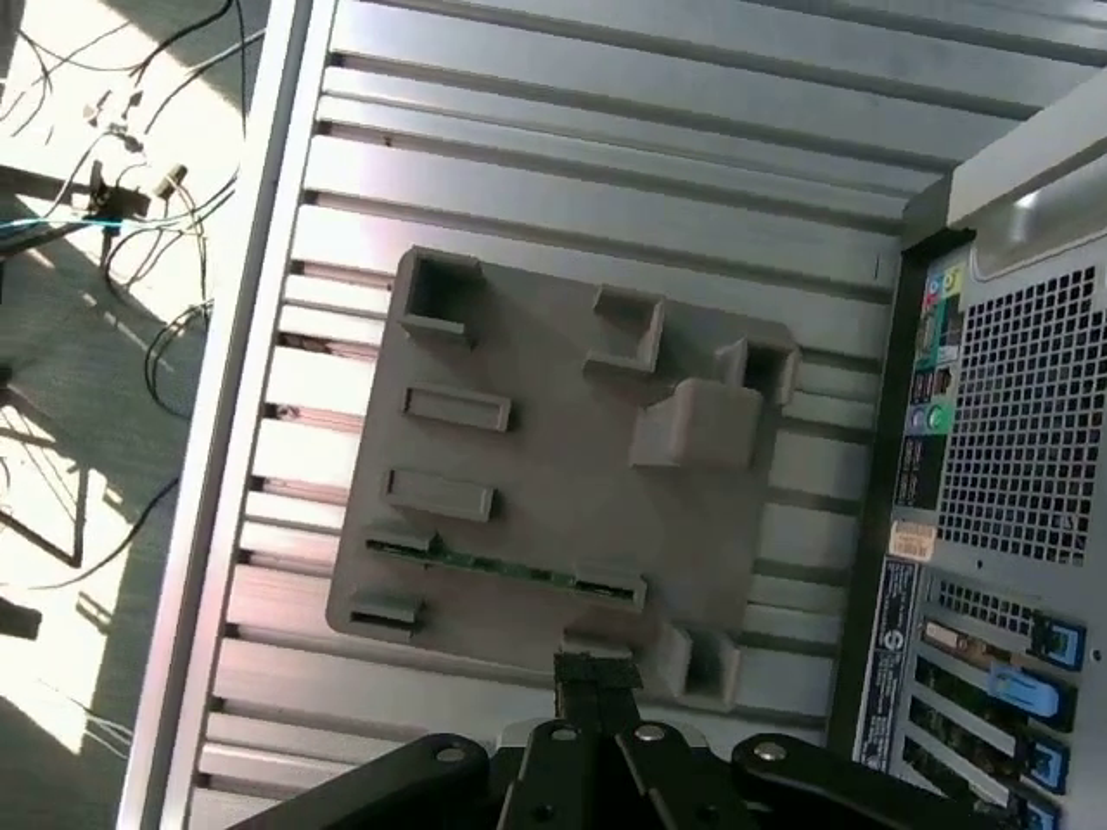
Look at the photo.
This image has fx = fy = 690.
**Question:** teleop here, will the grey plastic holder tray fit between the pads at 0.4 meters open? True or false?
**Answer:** true

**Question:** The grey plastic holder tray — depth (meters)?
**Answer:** 0.364 meters

